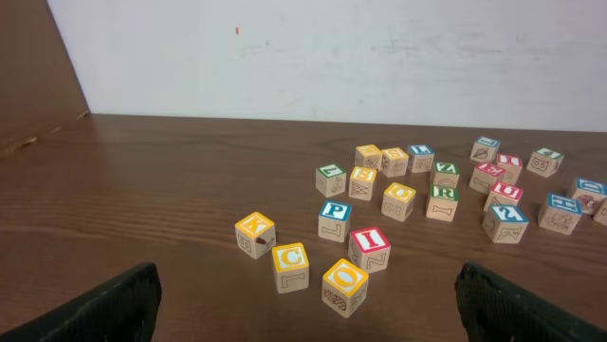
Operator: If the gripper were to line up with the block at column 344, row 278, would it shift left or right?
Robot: right
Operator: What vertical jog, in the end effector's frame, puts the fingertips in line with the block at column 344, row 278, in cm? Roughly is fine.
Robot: 12 cm down
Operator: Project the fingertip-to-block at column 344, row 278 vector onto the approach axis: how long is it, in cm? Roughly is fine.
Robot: 12 cm
